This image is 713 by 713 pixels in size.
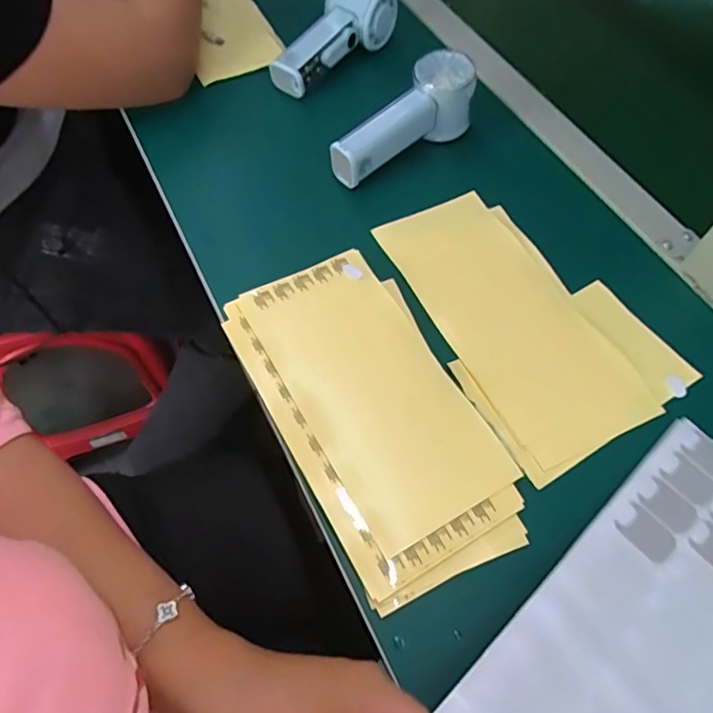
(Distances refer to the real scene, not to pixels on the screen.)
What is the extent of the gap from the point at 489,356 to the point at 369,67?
386mm

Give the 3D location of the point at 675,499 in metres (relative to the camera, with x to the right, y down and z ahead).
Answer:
(0.203, 0.091, 0.343)

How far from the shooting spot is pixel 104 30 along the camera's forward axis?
465 millimetres

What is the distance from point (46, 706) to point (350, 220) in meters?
0.587

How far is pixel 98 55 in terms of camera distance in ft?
1.537

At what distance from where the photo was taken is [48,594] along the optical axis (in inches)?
8.47

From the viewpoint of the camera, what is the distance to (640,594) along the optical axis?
30.8 cm

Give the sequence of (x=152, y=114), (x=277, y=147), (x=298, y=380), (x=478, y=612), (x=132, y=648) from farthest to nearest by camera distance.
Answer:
(x=277, y=147) → (x=152, y=114) → (x=298, y=380) → (x=478, y=612) → (x=132, y=648)

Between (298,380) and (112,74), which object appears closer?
(298,380)

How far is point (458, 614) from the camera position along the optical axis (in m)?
0.313

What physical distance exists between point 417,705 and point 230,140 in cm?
54.9

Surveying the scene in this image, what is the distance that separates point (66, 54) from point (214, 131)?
6.25 inches

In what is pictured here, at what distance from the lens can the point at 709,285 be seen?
16.58 inches

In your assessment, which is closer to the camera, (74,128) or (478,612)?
(478,612)

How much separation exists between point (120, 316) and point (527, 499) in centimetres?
56.8

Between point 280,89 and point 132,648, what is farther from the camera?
point 280,89

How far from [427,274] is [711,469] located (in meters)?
0.236

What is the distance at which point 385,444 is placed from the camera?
0.359 m

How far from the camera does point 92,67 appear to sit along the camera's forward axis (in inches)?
18.60

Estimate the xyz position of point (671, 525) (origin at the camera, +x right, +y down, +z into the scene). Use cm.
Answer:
(19.5, 10.5, 33.4)

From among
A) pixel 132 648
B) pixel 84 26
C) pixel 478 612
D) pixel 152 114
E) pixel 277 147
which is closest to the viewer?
pixel 132 648

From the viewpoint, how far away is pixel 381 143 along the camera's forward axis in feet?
1.531

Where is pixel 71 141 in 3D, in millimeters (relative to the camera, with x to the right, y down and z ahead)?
(-350, -264, 663)
